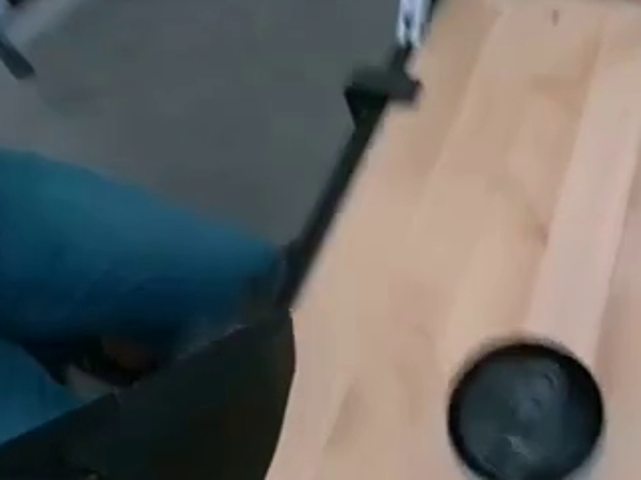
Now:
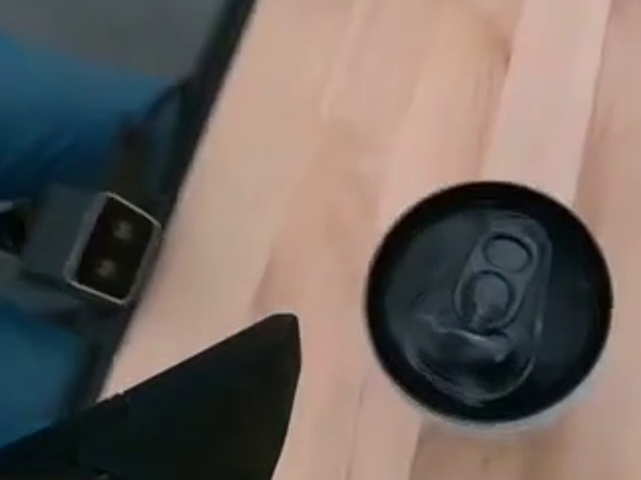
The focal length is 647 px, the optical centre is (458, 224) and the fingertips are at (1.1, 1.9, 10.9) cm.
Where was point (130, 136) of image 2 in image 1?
[255, 287]
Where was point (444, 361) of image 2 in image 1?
[495, 454]
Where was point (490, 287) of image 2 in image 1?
[529, 409]
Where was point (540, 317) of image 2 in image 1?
[560, 429]
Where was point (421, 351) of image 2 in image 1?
[480, 448]
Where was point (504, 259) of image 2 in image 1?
[539, 391]
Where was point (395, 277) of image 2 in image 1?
[470, 400]
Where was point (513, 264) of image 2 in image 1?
[544, 394]
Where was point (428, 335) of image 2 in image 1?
[491, 437]
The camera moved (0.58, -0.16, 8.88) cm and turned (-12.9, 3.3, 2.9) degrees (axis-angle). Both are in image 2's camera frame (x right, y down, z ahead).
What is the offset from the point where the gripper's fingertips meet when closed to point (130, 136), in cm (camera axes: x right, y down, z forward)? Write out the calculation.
Same point in image 1: (255, 287)
Lens distortion: small
Corrected for the turn = (255, 287) rotated by (12.9, -3.3, -2.9) degrees = (213, 152)
Parallax in x = 213 - 130 = 83 px
Pixels from centre = 213 - 458 = -245 px
Depth = (focal length × move right - pixels from centre × move ahead) / parallax = (647 × 0.58 - (-245) × 8.88) / 83 = (375.26 - (-2175.6)) / 83 = 2550.86 / 83 = 30.7 cm
Right of the camera = (x - centre x) × depth / focal length = (130 - 458) × 30.7 / 647 = -15.6 cm
Down from the camera = (y - centre y) × depth / focal length = (136 - 224) × 30.7 / 647 = -4.2 cm
From the fingertips = (right, down, depth) - fingertips = (-15.6, -4.2, 30.7) - (1.1, 1.9, 10.9) = (-16.7, -6.1, 19.8) cm
Would the fingertips close on that exact spot? no
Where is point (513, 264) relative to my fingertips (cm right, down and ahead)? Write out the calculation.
Same point in image 1: (544, 394)
Lens distortion: small, but the parallax is too slight for a reliable depth
Depth by eye ≈ 14.6 cm
Right of the camera = (x - centre x) × depth / focal length = (513 - 458) × 14.6 / 647 = 1.2 cm
Down from the camera = (y - centre y) × depth / focal length = (264 - 224) × 14.6 / 647 = 0.9 cm
From the fingertips = (right, down, depth) - fingertips = (1.2, 0.9, 14.6) - (1.1, 1.9, 10.9) = (0.1, -1.0, 3.7) cm
Would the fingertips close on that exact spot? no
